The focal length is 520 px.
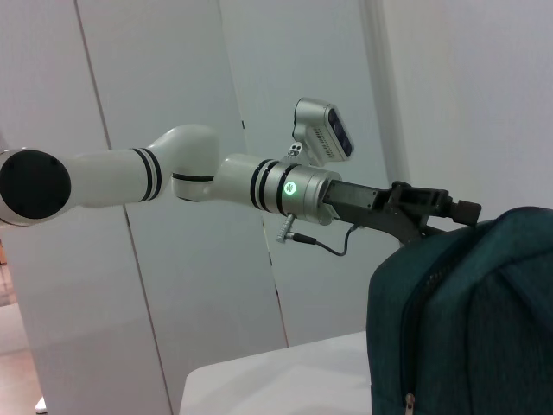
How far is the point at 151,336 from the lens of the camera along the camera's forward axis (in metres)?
1.576

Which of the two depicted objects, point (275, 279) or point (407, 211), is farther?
point (275, 279)

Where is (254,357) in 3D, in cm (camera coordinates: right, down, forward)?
(-4.1, 21.7, 76.8)

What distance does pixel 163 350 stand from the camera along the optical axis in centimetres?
159.0

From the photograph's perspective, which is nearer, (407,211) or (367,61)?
(407,211)

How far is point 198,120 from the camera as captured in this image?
1469mm

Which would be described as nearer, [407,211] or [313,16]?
[407,211]

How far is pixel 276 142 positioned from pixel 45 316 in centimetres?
86.1

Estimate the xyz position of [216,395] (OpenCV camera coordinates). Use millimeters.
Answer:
(-84, 237, 670)

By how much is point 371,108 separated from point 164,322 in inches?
34.06

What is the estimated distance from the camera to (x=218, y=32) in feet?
4.690

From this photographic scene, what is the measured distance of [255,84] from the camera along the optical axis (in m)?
1.432

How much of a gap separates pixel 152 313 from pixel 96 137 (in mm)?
539

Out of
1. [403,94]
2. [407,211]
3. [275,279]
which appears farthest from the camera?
[275,279]

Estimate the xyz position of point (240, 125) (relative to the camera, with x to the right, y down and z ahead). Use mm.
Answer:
(-117, -234, 1463)

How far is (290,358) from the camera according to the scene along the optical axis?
0.748 metres

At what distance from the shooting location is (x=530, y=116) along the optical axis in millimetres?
766

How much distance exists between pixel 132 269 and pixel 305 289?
1.679 feet

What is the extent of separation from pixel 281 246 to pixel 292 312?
0.210 meters

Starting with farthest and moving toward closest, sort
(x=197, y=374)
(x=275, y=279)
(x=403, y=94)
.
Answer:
(x=275, y=279) > (x=403, y=94) > (x=197, y=374)

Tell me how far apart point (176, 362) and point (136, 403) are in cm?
17.8

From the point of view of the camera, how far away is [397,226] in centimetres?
51.3

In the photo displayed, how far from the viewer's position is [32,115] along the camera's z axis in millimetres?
1472
